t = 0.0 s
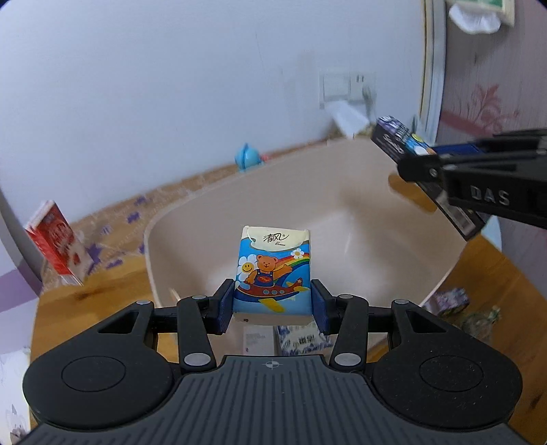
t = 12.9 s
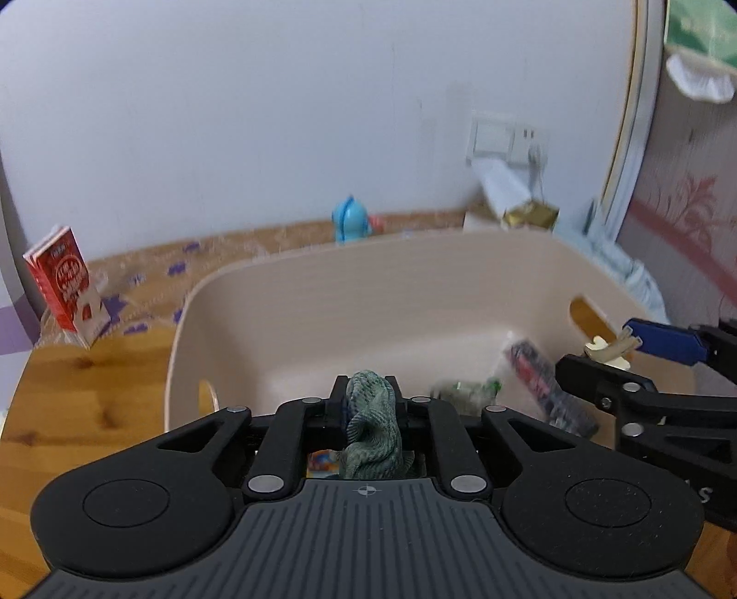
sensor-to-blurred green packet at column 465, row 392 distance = 270 mm.
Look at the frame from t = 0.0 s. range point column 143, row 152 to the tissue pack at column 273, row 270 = 446 mm.
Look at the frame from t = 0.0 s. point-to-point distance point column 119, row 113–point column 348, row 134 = 438 mm.
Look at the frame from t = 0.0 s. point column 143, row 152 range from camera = 457 mm.
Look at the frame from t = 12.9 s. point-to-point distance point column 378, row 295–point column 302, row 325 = 64 mm.
